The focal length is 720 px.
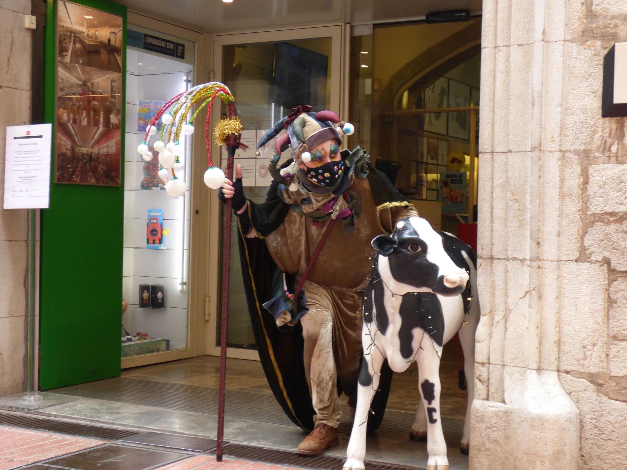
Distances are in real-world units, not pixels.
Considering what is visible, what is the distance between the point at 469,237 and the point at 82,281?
355cm

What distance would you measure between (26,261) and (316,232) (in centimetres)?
256

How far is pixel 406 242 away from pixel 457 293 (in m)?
0.34

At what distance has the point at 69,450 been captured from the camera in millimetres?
4043

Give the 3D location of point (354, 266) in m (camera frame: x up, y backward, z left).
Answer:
(-0.18, -4.19, -0.24)

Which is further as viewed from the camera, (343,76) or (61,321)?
(343,76)

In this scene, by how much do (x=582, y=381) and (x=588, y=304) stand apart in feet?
1.20

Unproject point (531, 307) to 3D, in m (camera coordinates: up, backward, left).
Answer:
(-0.34, -3.39, -1.03)

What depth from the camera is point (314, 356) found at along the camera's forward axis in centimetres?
404

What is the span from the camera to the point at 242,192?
13.0ft

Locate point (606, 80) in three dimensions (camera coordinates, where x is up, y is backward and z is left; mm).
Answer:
(709, -3295, -1349)

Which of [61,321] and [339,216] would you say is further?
[61,321]

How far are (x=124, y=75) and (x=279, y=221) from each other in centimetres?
267

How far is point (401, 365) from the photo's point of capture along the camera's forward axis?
349 centimetres

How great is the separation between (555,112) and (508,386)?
1.32 m

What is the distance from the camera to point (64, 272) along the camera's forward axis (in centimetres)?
567

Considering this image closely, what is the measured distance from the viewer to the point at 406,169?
7.22 meters

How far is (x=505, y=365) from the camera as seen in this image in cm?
344

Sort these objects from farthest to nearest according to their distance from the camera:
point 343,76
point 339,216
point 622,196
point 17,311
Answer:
point 343,76 > point 17,311 > point 339,216 > point 622,196

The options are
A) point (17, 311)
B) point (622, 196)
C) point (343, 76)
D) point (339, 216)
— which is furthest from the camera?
point (343, 76)

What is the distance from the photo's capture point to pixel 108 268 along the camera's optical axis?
6.02 metres

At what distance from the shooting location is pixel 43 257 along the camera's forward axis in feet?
18.1
